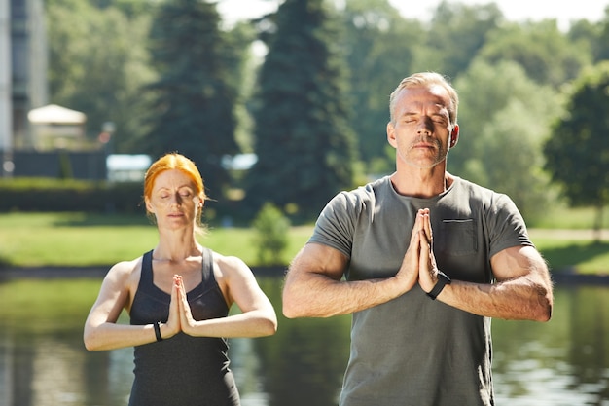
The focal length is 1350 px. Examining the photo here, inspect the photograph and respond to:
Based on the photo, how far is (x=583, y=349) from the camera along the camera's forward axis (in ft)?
90.0

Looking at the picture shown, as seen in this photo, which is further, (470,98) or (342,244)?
(470,98)

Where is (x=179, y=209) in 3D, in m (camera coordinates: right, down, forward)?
(-0.45, 0.02, 4.89)

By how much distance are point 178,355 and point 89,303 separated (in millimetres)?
31526

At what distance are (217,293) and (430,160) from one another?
108cm

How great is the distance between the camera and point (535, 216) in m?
60.5

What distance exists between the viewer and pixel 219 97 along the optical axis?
198ft

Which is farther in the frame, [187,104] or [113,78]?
[113,78]

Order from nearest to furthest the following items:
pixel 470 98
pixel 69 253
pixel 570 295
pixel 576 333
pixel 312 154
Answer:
pixel 576 333 < pixel 570 295 < pixel 69 253 < pixel 312 154 < pixel 470 98

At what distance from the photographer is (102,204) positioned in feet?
192

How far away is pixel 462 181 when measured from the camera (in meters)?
4.28

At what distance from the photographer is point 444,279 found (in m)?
3.97

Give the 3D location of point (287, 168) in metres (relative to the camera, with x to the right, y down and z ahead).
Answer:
(-0.73, -1.46, 57.97)

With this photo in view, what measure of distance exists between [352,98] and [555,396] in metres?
57.1

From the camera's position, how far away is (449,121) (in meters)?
4.26

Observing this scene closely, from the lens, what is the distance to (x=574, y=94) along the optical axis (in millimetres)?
51625

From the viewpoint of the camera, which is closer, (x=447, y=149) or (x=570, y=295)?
(x=447, y=149)

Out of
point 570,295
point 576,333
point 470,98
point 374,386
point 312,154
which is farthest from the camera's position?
point 470,98

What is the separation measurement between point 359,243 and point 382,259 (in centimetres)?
9

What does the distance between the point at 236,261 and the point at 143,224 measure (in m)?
49.3

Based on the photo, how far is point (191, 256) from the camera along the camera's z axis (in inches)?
194

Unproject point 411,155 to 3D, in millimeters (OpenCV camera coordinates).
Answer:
(330, -147, 4180)

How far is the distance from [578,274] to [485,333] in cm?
4029
